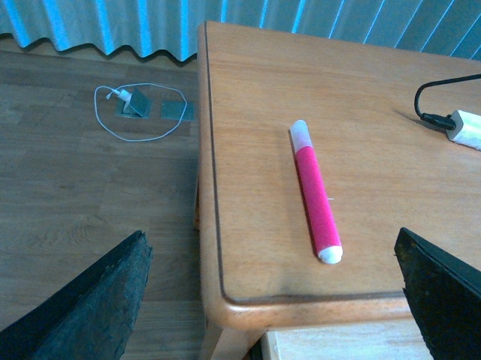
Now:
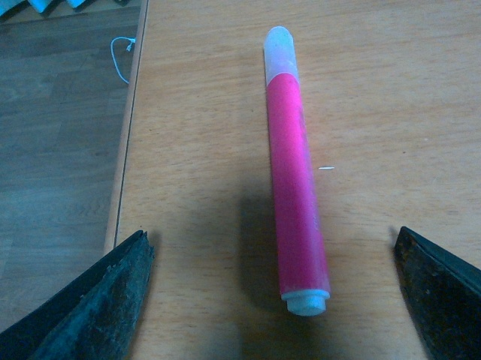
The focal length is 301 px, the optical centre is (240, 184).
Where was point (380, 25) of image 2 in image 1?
[350, 129]
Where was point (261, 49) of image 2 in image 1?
[287, 130]
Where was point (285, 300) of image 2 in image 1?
[321, 254]
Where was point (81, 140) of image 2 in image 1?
[46, 171]
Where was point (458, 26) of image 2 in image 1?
[388, 138]
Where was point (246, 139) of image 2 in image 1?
[285, 178]
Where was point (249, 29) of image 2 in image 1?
[278, 117]
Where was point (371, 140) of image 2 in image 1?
[351, 188]
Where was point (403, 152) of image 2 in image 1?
[367, 196]
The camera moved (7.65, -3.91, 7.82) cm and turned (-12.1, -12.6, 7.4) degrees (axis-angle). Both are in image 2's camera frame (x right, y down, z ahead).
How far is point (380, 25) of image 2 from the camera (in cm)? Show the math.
In image 1: (350, 129)
Lens distortion: small
With the camera's turn undone = (350, 129) rotated by (12.1, 12.6, -7.4) degrees = (431, 27)
Parallax in x = 431 - 380 = 51 px
Pixels from centre = 431 - 240 = 191 px
Depth = (focal length * move right - pixels from centre * move ahead) / parallax = (301 * 7.65 - 191 * 7.82) / 51 = (2302.65 - 1493.62) / 51 = 809.03 / 51 = 15.9 cm
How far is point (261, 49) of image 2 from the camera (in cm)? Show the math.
In image 1: (287, 130)
Lens distortion: small
With the camera's turn undone = (287, 130) rotated by (12.1, 12.6, -7.4) degrees = (351, 44)
Parallax in x = 351 - 261 = 90 px
Pixels from centre = 351 - 240 = 111 px
Depth = (focal length * move right - pixels from centre * move ahead) / parallax = (301 * 7.65 - 111 * 7.82) / 90 = (2302.65 - 868.02) / 90 = 1434.63 / 90 = 15.9 cm
